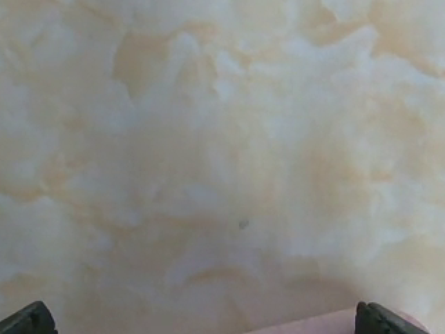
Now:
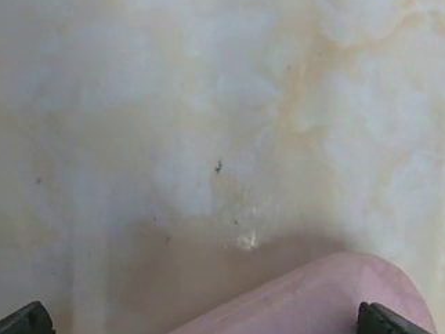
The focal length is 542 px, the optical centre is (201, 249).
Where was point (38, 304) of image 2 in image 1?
on the gripper
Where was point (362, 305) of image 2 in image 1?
on the gripper
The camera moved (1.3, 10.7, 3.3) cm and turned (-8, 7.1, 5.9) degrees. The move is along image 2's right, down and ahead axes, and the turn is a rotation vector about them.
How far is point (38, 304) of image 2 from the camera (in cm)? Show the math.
In image 1: it moves with the camera, so can't triangulate
Depth ~ 14.2 cm
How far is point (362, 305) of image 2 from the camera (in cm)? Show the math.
In image 1: it moves with the camera, so can't triangulate
Depth ~ 14.9 cm
